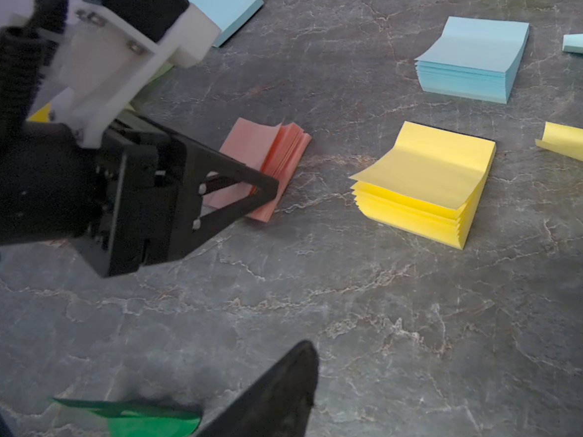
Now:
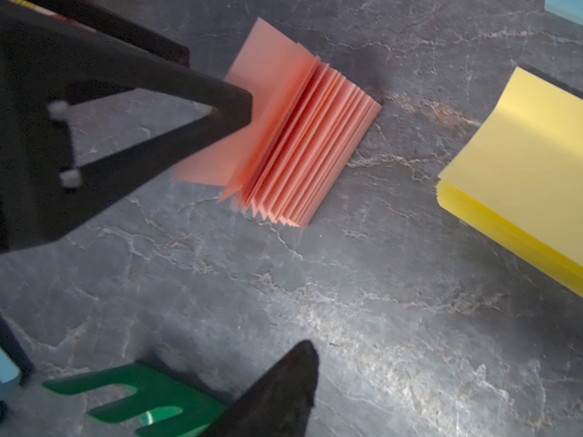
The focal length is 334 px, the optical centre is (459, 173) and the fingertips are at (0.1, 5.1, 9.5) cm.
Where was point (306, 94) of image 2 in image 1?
[269, 158]
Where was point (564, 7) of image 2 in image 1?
[432, 86]
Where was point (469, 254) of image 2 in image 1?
[386, 244]
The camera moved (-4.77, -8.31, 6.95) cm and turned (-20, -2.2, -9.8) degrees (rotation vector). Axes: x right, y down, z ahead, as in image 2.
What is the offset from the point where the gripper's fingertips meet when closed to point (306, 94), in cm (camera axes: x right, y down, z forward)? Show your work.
In image 1: (269, 158)
Lens distortion: small
Corrected for the turn = (269, 158) rotated by (20, 2.2, 9.8) degrees = (284, 1)
Disparity in y = 1 − 94 = -93 px
Pixels from centre = 1 − 173 = -172 px
Depth = (focal length × move down − pixels from centre × move ahead) ÷ disparity = (334 × (-8.31) − (-172) × 6.95) ÷ (-93) = (-2775.54 − (-1195.4)) ÷ (-93) = -1580.14 ÷ (-93) = 17.0 cm
Right of the camera ≈ -7.8 cm
Down from the camera ≈ -3.7 cm
Offset = (right, down, depth) − fingertips = (-7.8, -3.7, 17.0) − (0.1, 5.1, 9.5) = (-7.9, -8.8, 7.5) cm
Is that point where the fingertips would close? no
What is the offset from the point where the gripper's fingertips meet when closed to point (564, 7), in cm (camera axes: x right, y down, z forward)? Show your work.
In image 1: (432, 86)
Lens distortion: small
Corrected for the turn = (432, 86) rotated by (20, 2.2, 9.8) degrees = (470, -60)
Disparity in x = 470 − 564 = -94 px
Pixels from centre = 470 − 459 = 11 px
Depth = (focal length × move right − pixels from centre × move ahead) ÷ disparity = (334 × (-4.77) − 11 × 6.95) ÷ (-94) = (-1593.18 − 76.45) ÷ (-94) = -1669.63 ÷ (-94) = 17.8 cm
Right of the camera ≈ 5.6 cm
Down from the camera ≈ -8.2 cm
Offset = (right, down, depth) − fingertips = (5.6, -8.2, 17.8) − (0.1, 5.1, 9.5) = (5.5, -13.3, 8.3) cm
Is that point where the fingertips would close? no
